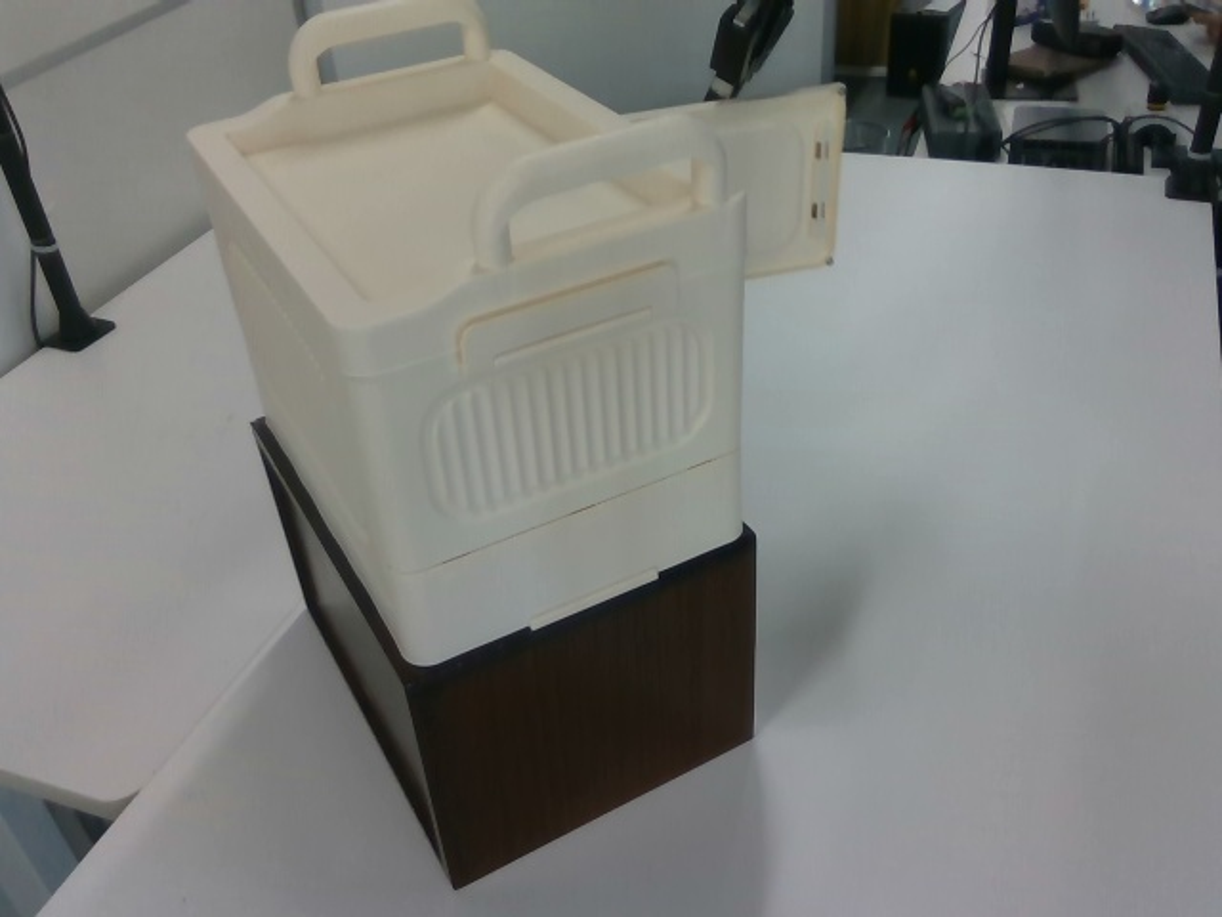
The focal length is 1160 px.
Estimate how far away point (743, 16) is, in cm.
85.9
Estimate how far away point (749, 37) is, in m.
0.856
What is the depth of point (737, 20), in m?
0.856
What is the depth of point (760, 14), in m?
0.867
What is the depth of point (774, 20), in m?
0.885
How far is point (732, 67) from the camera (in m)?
0.900
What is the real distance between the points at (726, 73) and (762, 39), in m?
0.037
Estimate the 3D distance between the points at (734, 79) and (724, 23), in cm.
5.3
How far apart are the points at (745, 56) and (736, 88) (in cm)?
5.0
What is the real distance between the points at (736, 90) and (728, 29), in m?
0.075
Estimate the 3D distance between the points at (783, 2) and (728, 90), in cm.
7.7
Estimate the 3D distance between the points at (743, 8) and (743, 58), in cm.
3.5
